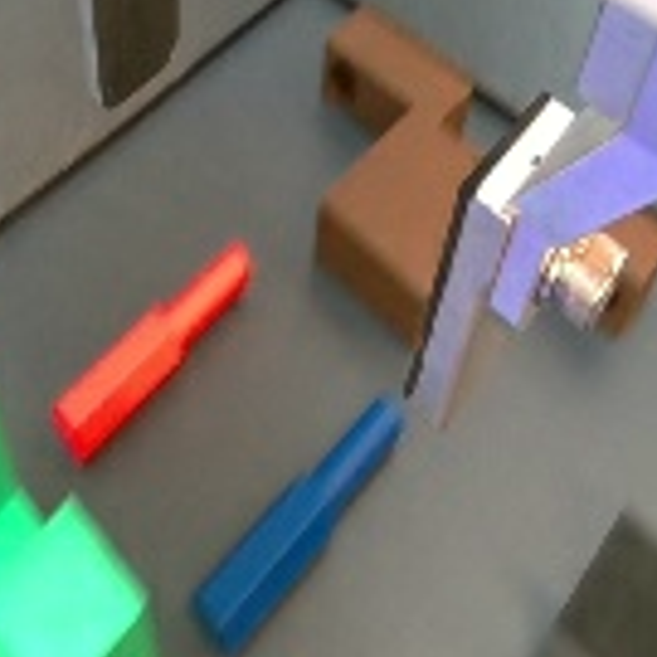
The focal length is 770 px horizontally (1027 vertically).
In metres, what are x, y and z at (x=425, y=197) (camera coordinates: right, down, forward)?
(0.042, -0.044, 0.350)

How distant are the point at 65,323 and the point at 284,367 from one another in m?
0.10

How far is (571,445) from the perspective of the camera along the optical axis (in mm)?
329

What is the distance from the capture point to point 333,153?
405 mm

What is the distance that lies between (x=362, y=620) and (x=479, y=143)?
21.2 centimetres

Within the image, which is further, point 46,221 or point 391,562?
point 46,221

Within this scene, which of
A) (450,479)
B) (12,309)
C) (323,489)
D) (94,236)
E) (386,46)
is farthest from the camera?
(386,46)

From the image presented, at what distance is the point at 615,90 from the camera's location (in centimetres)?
9.8

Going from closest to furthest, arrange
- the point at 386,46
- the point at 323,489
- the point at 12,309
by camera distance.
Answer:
1. the point at 323,489
2. the point at 12,309
3. the point at 386,46

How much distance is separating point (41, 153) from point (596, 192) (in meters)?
0.32

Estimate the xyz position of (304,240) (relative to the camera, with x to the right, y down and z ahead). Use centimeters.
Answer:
(-1.3, -3.2, 37.2)

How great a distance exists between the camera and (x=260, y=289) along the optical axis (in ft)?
1.16

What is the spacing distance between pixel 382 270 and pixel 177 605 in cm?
13.6

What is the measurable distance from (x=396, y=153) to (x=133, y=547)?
0.589 feet

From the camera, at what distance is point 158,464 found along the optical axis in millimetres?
305

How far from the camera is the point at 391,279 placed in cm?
33.2

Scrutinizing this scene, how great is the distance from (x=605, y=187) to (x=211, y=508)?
0.729ft

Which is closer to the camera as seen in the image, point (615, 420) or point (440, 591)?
point (440, 591)

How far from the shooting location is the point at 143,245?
14.24 inches

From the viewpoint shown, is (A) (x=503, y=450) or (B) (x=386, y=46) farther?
(B) (x=386, y=46)

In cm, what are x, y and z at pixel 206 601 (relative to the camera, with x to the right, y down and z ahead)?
(-4.2, 7.1, 25.8)

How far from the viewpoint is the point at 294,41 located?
0.45 meters

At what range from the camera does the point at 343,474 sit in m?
0.29
